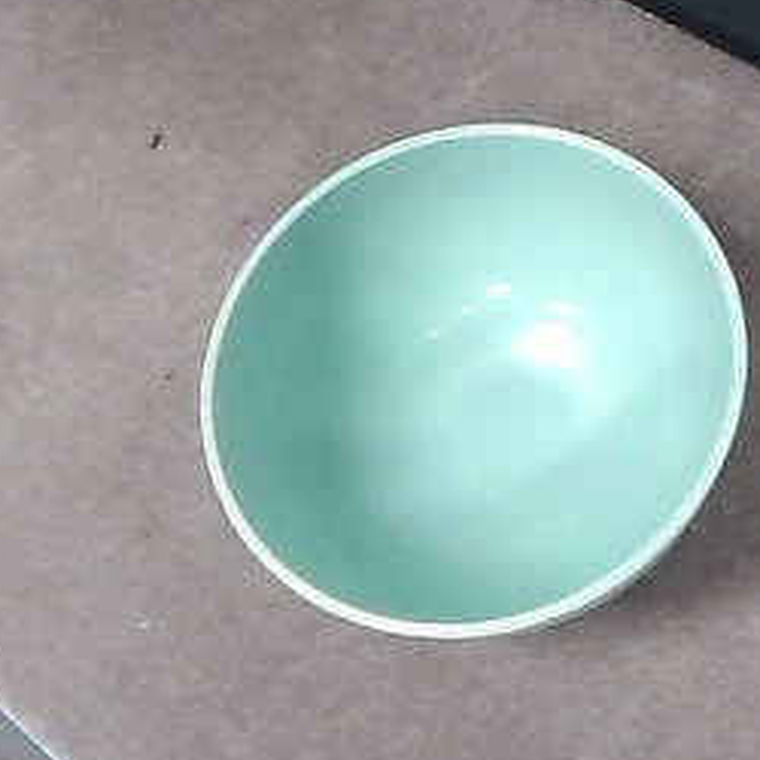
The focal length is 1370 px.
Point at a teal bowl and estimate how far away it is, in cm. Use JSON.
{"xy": [475, 378], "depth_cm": 35.4}
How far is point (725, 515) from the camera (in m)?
0.33
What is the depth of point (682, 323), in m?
0.31
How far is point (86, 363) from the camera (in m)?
0.39
